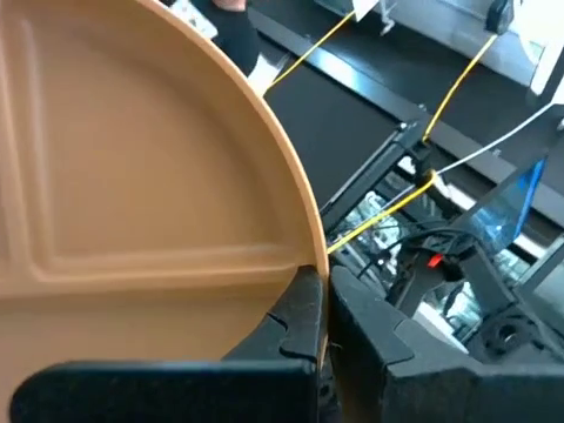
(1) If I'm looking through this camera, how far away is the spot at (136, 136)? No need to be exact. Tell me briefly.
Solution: 12 cm, roughly.
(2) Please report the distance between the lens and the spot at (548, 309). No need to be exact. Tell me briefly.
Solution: 295 cm from the camera.
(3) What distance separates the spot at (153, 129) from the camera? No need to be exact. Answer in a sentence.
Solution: It's 12 cm away.
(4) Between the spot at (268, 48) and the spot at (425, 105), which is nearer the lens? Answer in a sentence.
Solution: It looks like the spot at (425, 105) is nearer.
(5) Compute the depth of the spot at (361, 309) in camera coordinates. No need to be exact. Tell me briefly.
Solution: About 7 cm from the camera.
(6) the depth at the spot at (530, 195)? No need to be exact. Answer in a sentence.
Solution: Its depth is about 104 cm.
